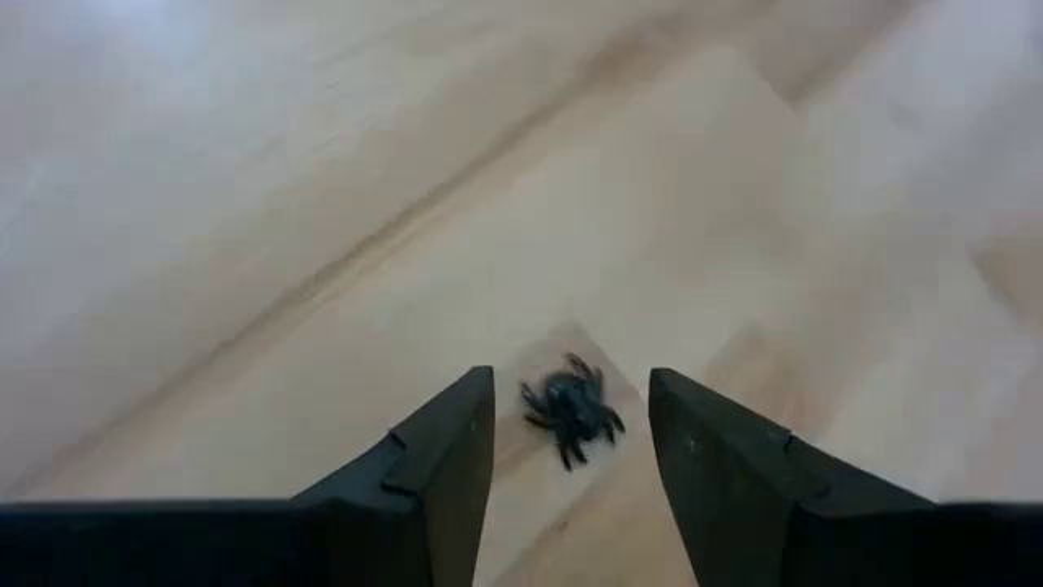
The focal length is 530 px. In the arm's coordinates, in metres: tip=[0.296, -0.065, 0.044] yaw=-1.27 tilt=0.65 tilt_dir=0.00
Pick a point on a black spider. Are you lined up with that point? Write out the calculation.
Black spider: at (571, 413)
Where the gripper would land if lowered straight down: (523, 407)
Gap right in the image: about 0.015 m
Gap up in the image: about -0.002 m
Image right, in the arm's axes = (cos(yaw), sin(yaw)) = (cos(-1.27), sin(-1.27)) = (0.296, -0.955)
Image up, in the arm's axes = (-sin(yaw), cos(yaw)) = (0.955, 0.296)
Move = gap right * image right + gap up * image up = 0.015 * (0.296, -0.955) + (-0.002) * (0.955, 0.296) = (0.003, -0.015) m
Goal = tip + move = (0.296, -0.065) + (0.003, -0.015) = (0.299, -0.080) m
Length of the move = sqrt(0.003^2 + (-0.015)^2) = 0.015 m
Lined up (within 0.02 m)? 0.015 < 0.02, so yes
